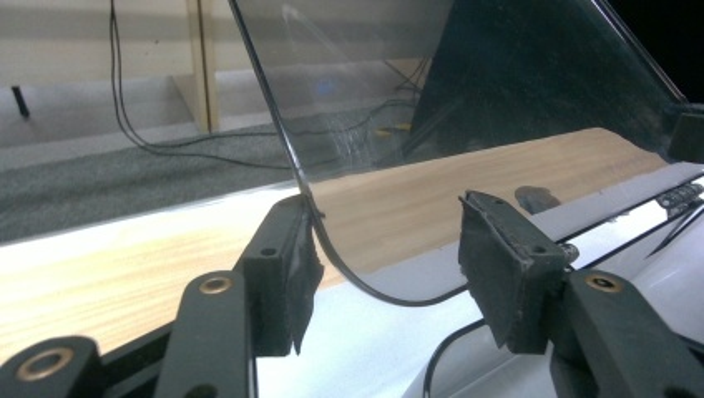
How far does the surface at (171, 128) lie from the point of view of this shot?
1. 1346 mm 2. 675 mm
1. 1346 mm
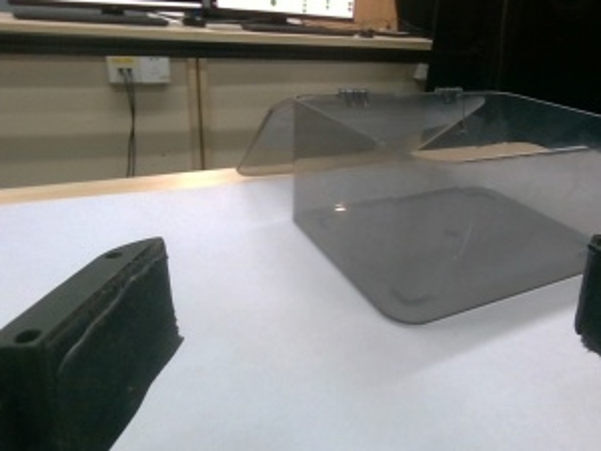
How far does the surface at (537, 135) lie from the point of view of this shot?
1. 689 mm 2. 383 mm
2. 383 mm
